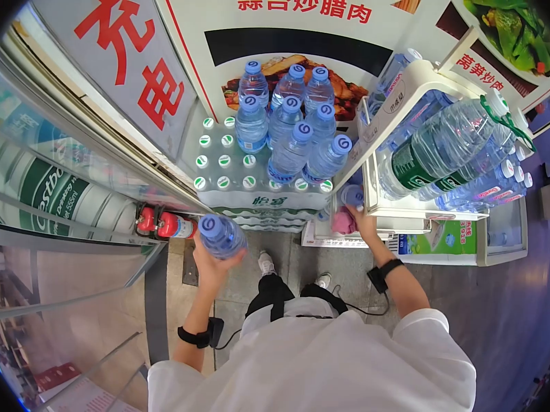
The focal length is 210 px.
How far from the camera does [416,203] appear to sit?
0.416 meters

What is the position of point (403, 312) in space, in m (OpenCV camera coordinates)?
(0.272, 0.226, 0.347)

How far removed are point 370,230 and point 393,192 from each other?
0.419 feet

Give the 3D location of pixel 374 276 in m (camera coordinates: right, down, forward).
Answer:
(0.243, 0.172, 0.457)

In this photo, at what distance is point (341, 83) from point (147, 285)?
1.762 metres

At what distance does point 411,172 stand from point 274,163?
10.72 inches

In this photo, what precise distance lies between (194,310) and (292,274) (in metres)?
1.125

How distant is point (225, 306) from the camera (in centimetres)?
134.9

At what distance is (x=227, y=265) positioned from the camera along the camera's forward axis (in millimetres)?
363

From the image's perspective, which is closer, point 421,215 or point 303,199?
point 421,215

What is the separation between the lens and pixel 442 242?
745mm

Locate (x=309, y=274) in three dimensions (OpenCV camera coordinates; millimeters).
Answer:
(240, 478, 1404)

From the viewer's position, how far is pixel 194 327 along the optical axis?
33.8cm

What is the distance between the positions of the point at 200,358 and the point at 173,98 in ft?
1.785

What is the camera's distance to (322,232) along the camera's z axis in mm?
1003

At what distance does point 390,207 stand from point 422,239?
0.761m

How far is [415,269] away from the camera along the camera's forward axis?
4.679ft

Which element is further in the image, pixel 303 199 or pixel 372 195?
pixel 303 199

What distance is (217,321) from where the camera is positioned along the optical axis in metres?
0.400

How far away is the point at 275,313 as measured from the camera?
436mm
